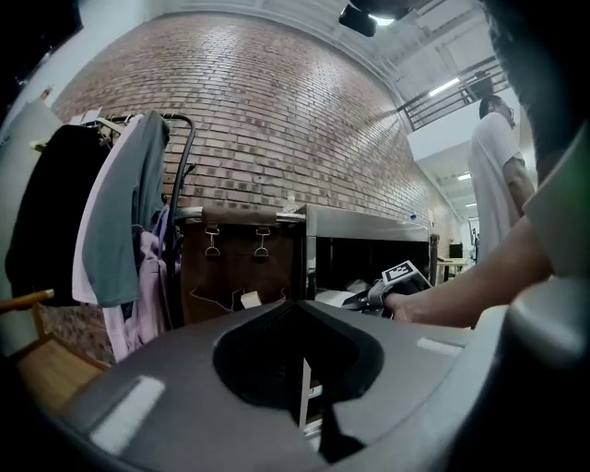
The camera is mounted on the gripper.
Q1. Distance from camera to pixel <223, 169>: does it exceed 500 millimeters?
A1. Yes.

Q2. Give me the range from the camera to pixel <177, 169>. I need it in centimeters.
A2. 56.1

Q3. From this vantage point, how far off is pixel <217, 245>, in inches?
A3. 10.7

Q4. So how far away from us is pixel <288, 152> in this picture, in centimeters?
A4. 84.2

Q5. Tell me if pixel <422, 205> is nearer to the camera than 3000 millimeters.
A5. Yes.

